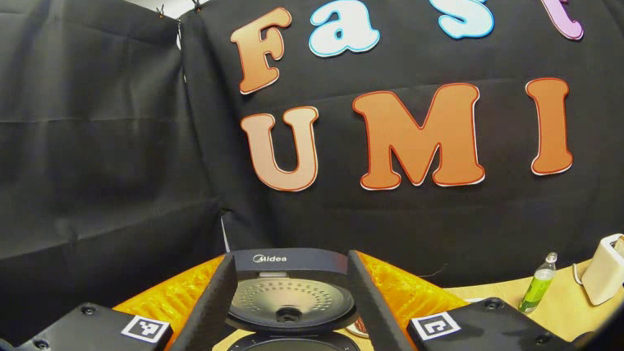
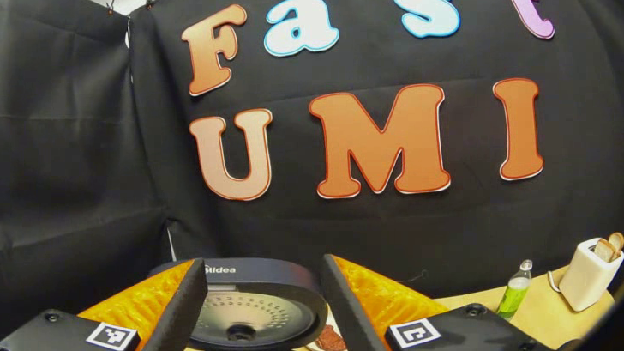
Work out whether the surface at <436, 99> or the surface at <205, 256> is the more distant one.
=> the surface at <205, 256>
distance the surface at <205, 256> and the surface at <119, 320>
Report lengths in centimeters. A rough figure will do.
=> 112 centimetres
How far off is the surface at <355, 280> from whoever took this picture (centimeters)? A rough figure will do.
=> 13 centimetres
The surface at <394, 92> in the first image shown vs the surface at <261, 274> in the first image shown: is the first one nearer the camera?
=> no
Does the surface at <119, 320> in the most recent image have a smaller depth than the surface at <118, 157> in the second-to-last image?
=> yes
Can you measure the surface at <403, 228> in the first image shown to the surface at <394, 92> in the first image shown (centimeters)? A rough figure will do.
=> 46 centimetres
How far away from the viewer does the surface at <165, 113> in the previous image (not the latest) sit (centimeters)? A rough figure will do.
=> 94 centimetres
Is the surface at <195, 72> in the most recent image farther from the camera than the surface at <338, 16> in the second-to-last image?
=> yes
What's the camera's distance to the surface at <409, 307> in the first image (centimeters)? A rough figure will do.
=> 10 centimetres
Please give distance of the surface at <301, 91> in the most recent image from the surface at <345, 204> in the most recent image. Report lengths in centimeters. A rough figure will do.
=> 39 centimetres
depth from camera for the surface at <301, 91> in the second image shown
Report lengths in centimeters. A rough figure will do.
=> 76 centimetres
